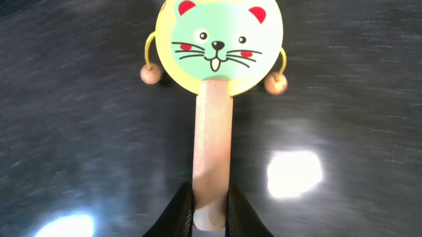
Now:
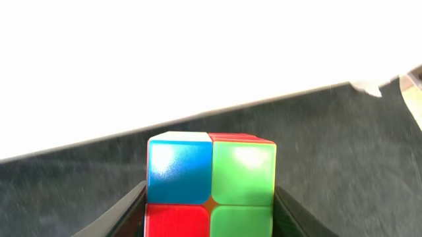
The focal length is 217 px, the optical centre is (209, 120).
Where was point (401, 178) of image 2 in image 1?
out of view
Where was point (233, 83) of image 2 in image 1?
out of view
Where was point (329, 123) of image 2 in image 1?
out of view
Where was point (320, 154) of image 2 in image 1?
out of view
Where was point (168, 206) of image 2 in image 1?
moved
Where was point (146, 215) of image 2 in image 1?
moved
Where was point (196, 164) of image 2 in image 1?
moved
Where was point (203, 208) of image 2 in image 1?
moved
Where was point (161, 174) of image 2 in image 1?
moved
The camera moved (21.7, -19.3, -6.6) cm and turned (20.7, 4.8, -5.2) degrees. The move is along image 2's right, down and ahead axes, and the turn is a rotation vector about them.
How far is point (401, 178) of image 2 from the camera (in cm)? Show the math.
In image 1: out of view, so can't triangulate
Depth by eye: about 27.0 cm
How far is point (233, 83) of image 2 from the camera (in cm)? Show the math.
In image 1: out of view, so can't triangulate
Depth by eye: about 20.7 cm
